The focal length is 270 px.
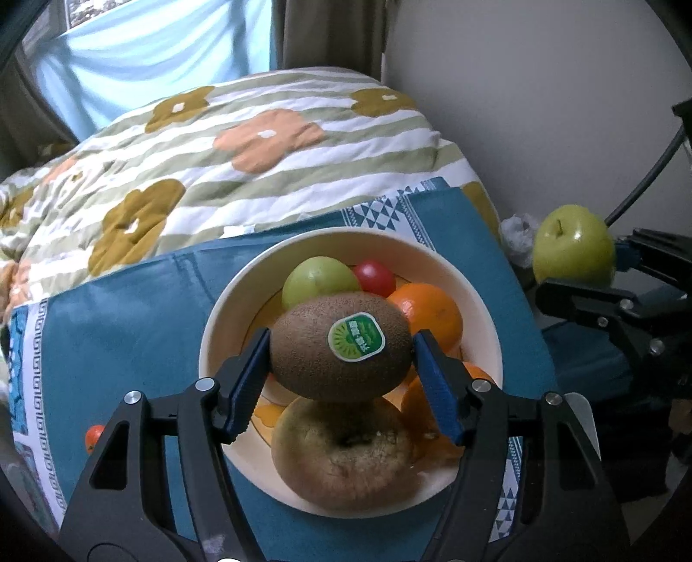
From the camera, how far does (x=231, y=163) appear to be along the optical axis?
550mm

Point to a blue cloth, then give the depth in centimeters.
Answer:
(130, 320), 17.6 centimeters

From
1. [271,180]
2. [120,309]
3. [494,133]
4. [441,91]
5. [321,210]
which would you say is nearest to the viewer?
[120,309]

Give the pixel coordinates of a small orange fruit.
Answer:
(93, 435)

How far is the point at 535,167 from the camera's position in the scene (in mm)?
551

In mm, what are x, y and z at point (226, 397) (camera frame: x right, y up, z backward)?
(-35, -39, -66)

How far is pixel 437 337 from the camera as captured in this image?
0.468 ft

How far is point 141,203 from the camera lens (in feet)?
1.559

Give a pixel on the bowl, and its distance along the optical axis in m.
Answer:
(225, 303), 0.161 m

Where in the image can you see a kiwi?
(312, 350)

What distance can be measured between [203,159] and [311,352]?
635mm

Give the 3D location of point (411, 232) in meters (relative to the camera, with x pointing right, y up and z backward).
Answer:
(0.062, 0.029, -0.241)

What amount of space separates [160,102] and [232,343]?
3.566 feet

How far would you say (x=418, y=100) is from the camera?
910 millimetres

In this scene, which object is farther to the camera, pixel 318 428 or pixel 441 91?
pixel 441 91

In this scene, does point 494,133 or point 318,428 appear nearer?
point 318,428

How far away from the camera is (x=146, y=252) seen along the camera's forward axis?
405 mm

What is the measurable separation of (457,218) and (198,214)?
465mm

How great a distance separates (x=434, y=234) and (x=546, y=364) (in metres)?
0.164

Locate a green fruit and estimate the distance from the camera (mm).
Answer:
(318,279), 153 mm

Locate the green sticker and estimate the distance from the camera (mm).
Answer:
[357, 336], 91 mm

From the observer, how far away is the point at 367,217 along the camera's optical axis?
24.7 centimetres

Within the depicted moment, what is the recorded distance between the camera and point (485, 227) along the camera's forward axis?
245mm
